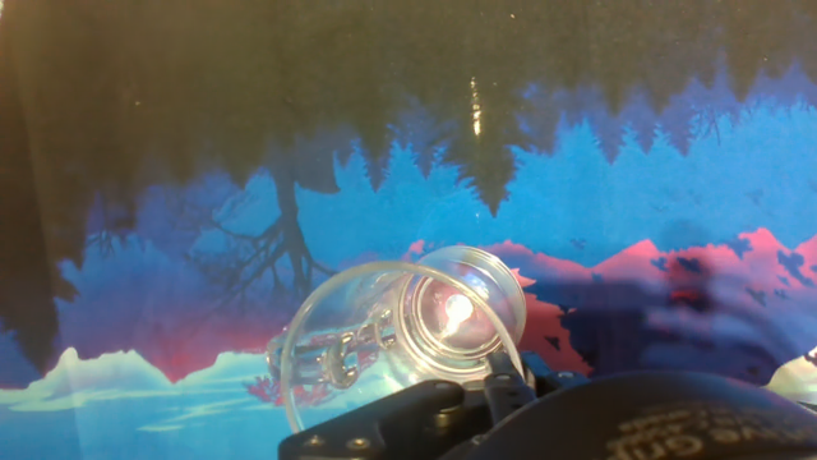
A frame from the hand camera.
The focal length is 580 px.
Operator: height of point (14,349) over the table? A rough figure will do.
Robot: 0.00 m
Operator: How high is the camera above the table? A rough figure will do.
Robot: 0.43 m
